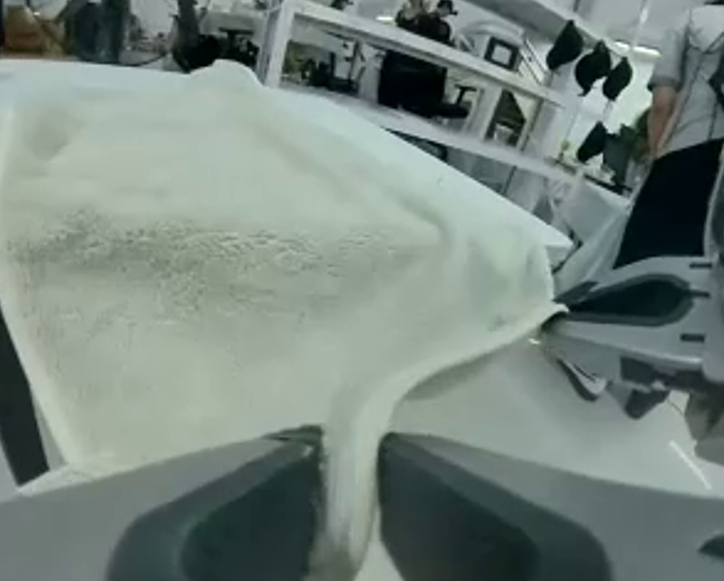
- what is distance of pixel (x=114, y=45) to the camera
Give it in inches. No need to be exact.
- 44in.
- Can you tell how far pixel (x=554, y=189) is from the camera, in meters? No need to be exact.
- 2.50m.
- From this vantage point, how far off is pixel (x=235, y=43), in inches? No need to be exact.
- 90in.
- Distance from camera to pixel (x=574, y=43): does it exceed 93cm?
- Yes.
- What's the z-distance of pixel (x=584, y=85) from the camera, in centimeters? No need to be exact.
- 171cm.
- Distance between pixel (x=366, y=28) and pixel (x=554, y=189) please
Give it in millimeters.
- 1868mm.
